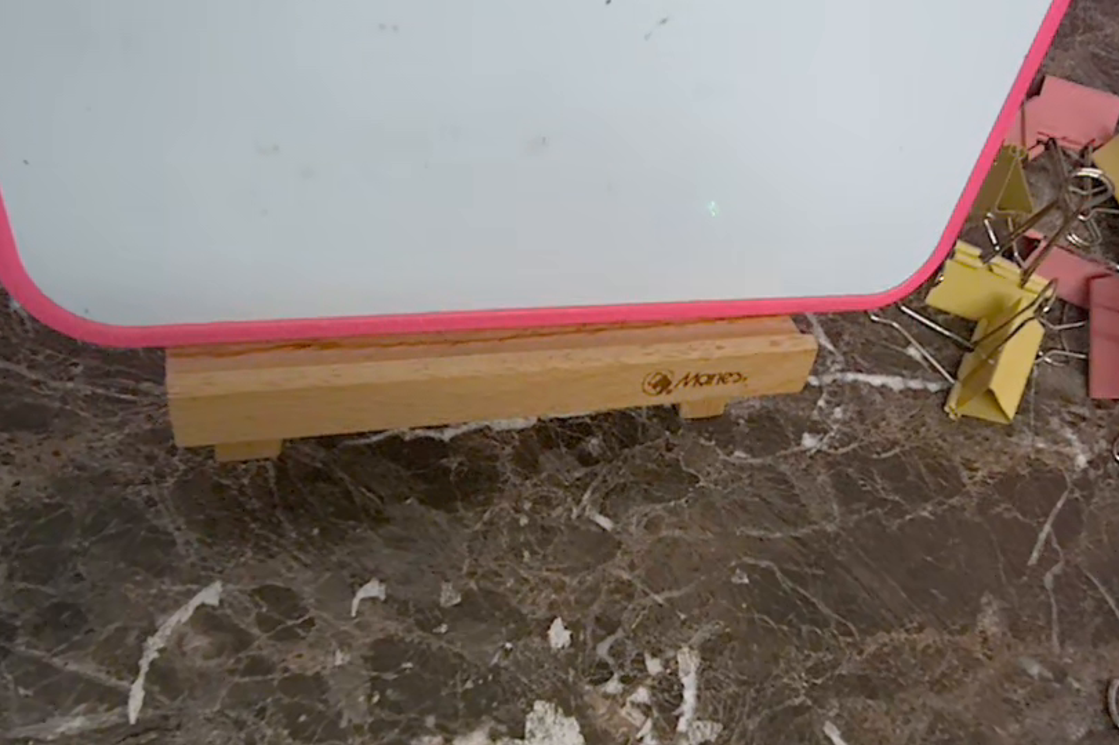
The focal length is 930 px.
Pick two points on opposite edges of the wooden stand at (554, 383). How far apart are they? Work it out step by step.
Physical size ≈ 18.5 cm
Edges: (170, 405), (810, 370)
Size in the image = sqrt((810 - 170)^2 + (405 - 370)^2) = 641 px
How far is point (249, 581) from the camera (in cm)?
27.6
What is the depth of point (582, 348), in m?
0.273
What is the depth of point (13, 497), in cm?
26.1
